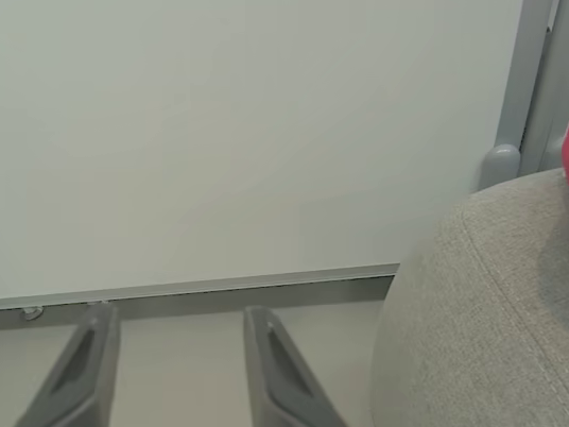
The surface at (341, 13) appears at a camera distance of 0.580 m.
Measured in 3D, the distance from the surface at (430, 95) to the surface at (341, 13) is 0.137 m.
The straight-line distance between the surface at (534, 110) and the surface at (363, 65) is 0.202 m.
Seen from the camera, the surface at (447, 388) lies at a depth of 0.319 m.
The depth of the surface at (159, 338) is 0.738 m.
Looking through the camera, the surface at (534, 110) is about 0.663 m away.
